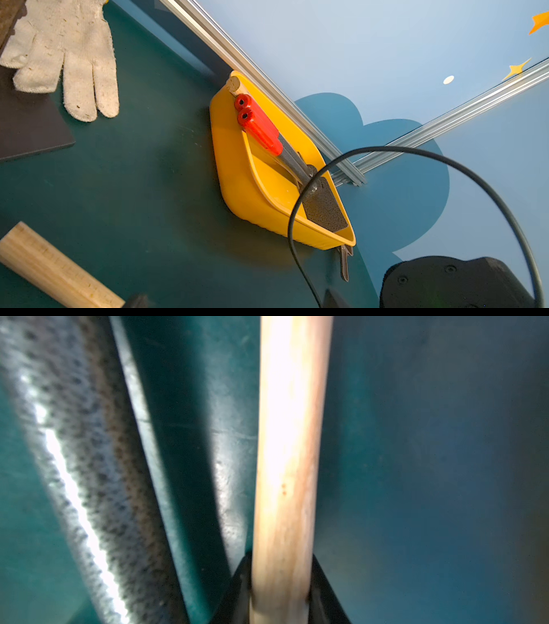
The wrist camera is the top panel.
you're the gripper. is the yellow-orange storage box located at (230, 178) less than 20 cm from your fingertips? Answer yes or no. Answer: No
